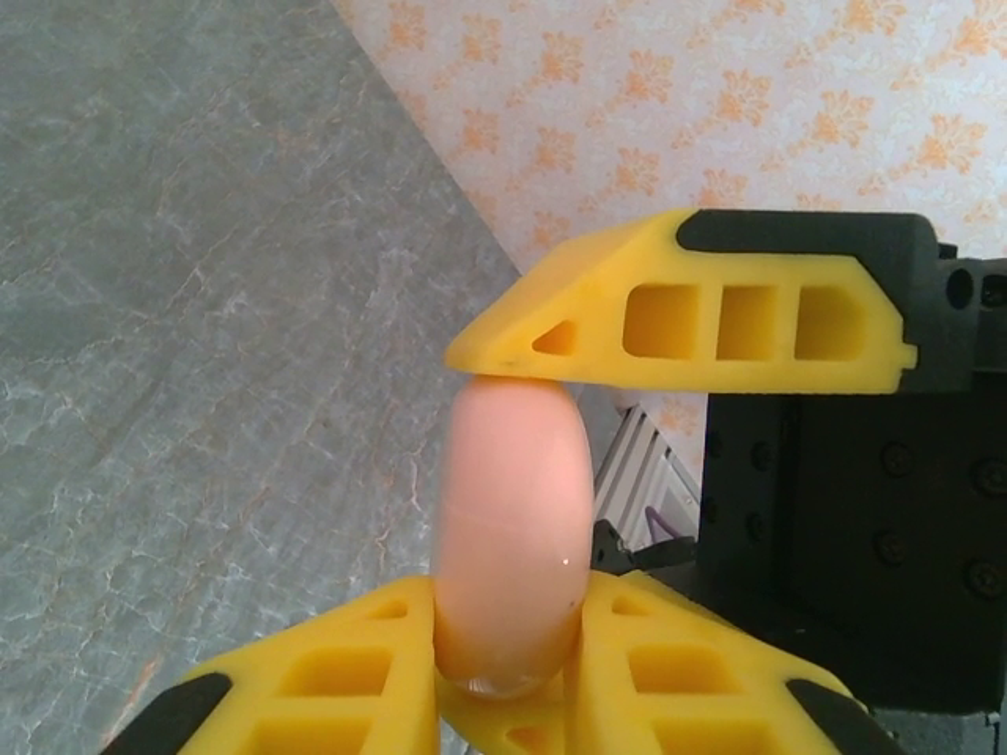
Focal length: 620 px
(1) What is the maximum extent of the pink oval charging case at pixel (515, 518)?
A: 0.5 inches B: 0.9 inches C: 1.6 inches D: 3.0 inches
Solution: C
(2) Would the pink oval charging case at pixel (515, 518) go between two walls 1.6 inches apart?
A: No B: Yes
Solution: B
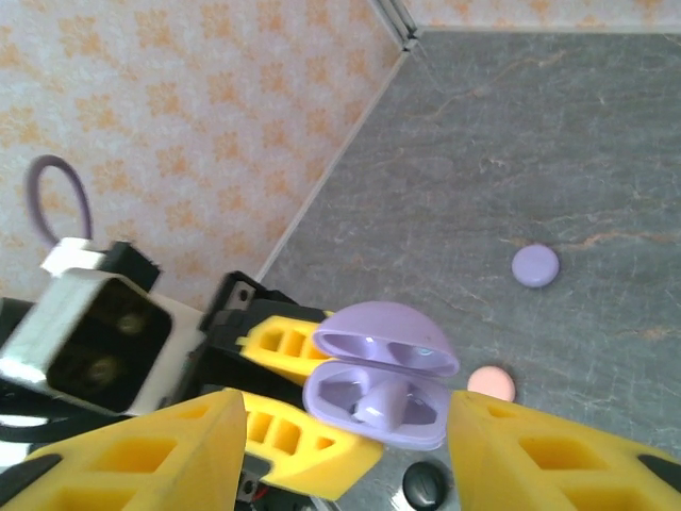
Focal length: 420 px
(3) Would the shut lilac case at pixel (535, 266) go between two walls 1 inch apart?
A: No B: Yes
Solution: A
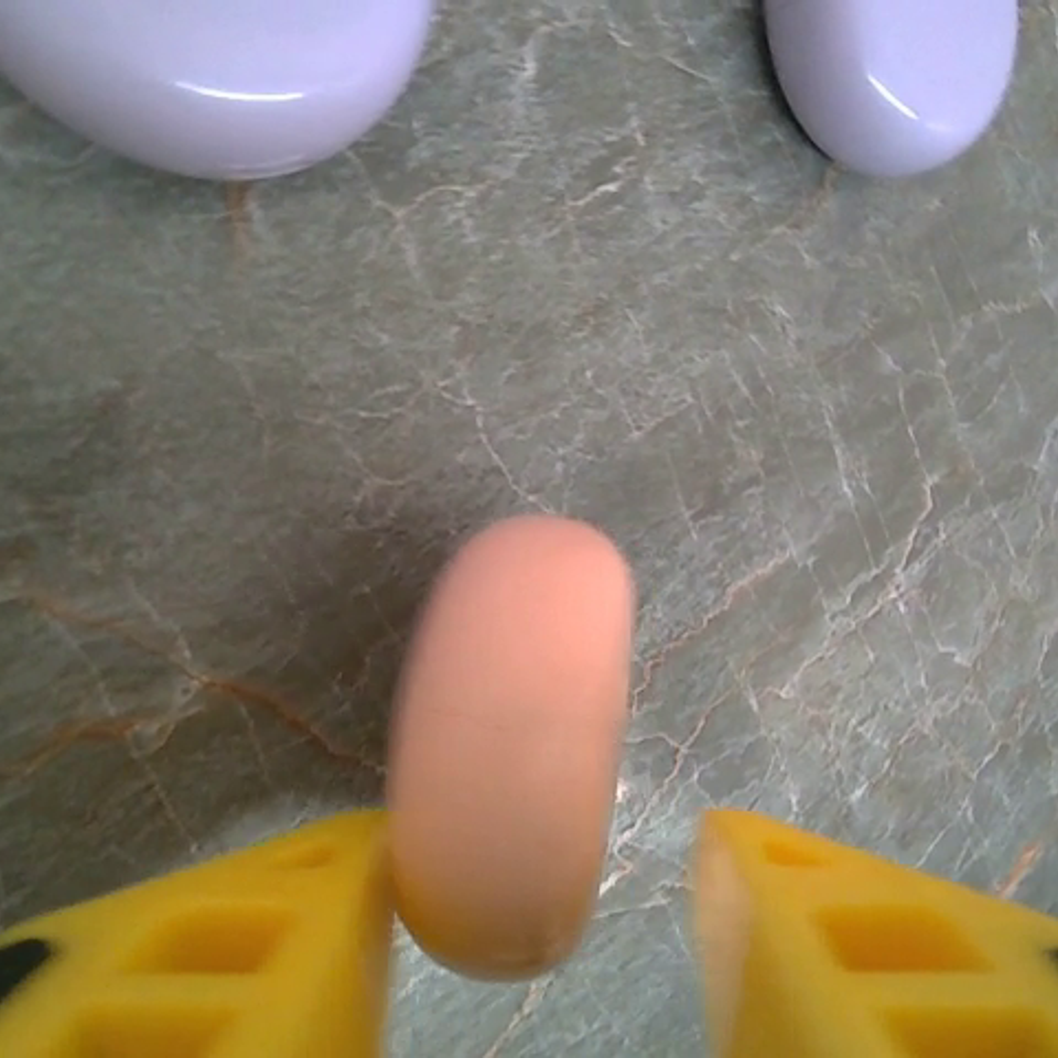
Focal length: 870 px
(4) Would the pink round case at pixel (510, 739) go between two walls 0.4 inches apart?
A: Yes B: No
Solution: B
